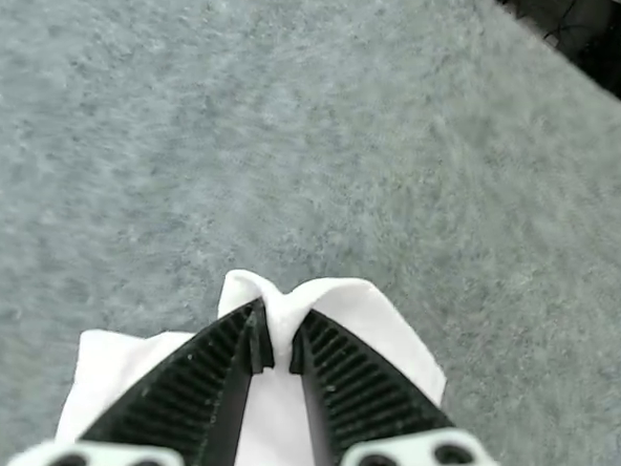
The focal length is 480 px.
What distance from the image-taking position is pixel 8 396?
0.162 metres

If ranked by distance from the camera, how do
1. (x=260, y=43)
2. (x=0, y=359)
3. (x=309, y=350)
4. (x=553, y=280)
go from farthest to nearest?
(x=553, y=280), (x=260, y=43), (x=0, y=359), (x=309, y=350)

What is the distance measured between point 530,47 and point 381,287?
0.138m

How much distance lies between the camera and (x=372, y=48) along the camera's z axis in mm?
210

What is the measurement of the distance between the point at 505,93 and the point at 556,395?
141 millimetres

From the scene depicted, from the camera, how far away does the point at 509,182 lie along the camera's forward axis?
22.4 centimetres

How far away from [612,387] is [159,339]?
20.9cm

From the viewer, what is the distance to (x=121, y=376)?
16.4 centimetres

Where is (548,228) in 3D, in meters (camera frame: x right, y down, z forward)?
(0.111, -0.002, 0.228)

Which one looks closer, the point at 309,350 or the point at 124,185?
the point at 309,350

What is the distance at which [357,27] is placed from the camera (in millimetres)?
209

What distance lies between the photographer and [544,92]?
0.762 feet

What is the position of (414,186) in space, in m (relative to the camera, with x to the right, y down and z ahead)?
(0.046, -0.021, 0.211)

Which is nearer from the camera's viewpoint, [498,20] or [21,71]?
[21,71]

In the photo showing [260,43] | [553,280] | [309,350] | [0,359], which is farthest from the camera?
[553,280]

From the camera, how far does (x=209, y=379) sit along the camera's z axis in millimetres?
98

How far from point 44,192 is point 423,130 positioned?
6.12 inches

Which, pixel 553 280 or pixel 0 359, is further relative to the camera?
pixel 553 280

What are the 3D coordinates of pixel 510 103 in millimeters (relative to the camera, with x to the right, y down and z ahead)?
(94, -61, 227)

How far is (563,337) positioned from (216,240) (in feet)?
0.542

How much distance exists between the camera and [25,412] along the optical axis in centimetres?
16.3

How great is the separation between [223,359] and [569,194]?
0.643 feet

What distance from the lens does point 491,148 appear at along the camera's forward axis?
0.222m
